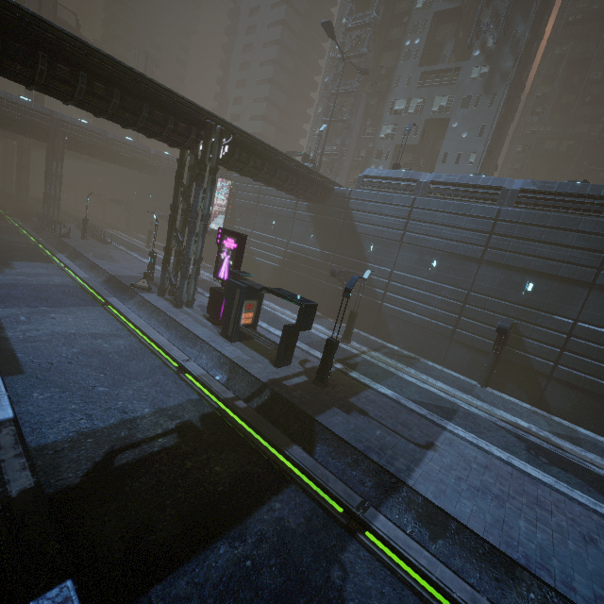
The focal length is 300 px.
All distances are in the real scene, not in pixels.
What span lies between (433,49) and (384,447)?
47.3 m

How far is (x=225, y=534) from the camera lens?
7.93 meters

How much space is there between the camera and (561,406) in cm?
1873

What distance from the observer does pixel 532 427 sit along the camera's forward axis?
54.1 feet

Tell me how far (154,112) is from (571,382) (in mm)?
28195

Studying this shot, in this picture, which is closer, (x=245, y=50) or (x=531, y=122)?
(x=531, y=122)

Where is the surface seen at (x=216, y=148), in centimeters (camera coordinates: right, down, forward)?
(-540, -970, 1911)

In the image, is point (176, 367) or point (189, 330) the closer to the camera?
point (176, 367)

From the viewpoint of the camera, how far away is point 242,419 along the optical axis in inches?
479

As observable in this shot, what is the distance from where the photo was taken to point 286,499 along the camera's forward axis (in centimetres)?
942

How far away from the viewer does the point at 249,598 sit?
6.71 m

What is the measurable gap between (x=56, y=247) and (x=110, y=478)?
33.3 m

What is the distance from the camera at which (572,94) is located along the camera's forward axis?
49.4 metres

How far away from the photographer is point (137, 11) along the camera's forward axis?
2375 inches

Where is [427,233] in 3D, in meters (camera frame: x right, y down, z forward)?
(9.66, -5.29, 23.33)

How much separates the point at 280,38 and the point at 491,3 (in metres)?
33.2

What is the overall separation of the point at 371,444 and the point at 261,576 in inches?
221

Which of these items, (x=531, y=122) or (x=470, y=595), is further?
(x=531, y=122)

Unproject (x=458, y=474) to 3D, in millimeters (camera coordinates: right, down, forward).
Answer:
(5677, 6260, 10977)

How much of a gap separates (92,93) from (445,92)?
37.5 meters

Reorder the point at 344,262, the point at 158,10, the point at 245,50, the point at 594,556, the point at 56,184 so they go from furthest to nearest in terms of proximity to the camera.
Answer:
the point at 158,10
the point at 245,50
the point at 56,184
the point at 344,262
the point at 594,556

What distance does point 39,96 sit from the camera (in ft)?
144

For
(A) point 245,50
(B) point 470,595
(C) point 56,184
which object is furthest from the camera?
(A) point 245,50
